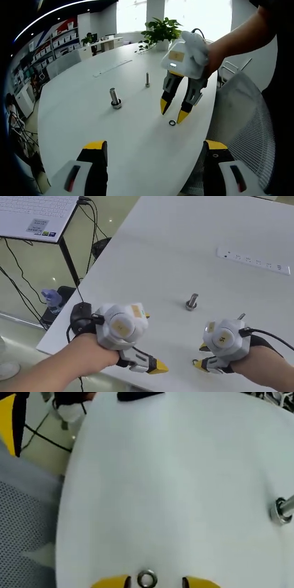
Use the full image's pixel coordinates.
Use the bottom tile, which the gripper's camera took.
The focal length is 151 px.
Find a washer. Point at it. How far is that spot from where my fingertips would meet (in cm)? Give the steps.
Where the fingertips would meet: pixel (154, 581), depth: about 12.5 cm
Washer: pixel (146, 580), depth: about 13.1 cm
Ahead = object depth - fingertip depth = 13.1 - 12.5 = 0.6 cm
Right of the fingertips: about -0.7 cm
Down from the fingertips: about 0.1 cm
Total distance = sqrt(ahead^2 + right^2 + down^2) = sqrt(0.6^2 + (-0.7)^2 + 0.1^2) = 0.9 cm
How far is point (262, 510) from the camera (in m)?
0.151
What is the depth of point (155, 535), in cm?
14.6
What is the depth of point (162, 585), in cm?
12.8
